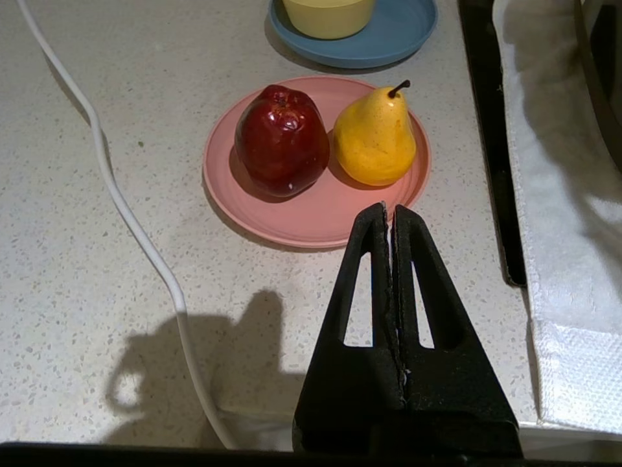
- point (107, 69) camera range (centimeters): 48.5
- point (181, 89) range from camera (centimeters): 46.2
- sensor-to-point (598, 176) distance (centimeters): 36.3
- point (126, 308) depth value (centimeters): 33.2
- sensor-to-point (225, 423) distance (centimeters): 28.9
